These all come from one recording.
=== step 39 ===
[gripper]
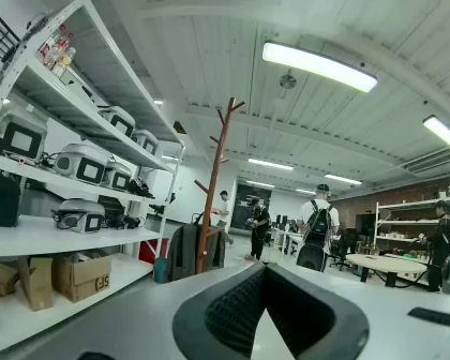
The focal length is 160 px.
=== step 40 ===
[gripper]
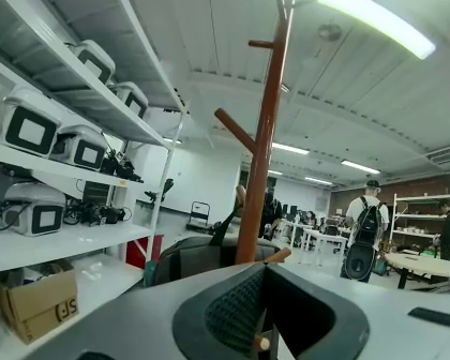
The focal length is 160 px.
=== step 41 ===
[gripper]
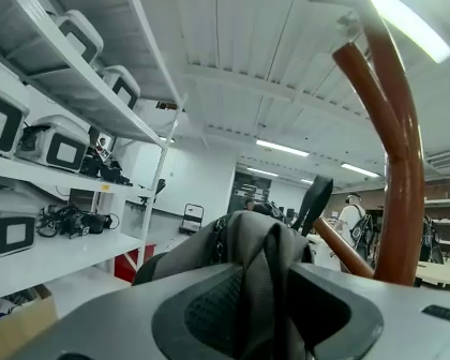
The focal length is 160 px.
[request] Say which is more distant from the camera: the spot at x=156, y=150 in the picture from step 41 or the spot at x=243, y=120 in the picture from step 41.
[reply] spot at x=156, y=150 in the picture from step 41
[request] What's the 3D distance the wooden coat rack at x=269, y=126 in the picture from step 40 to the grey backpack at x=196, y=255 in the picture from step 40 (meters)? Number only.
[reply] 0.24
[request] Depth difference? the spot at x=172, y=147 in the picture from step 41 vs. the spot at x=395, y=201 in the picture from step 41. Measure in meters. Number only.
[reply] 4.79
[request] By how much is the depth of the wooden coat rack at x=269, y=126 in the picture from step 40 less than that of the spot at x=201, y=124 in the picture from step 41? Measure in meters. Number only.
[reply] 3.58
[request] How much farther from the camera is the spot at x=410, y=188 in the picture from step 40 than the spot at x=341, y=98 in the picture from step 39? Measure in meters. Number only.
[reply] 0.82
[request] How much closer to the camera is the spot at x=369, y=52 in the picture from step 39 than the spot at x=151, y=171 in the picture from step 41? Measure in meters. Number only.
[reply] 3.69
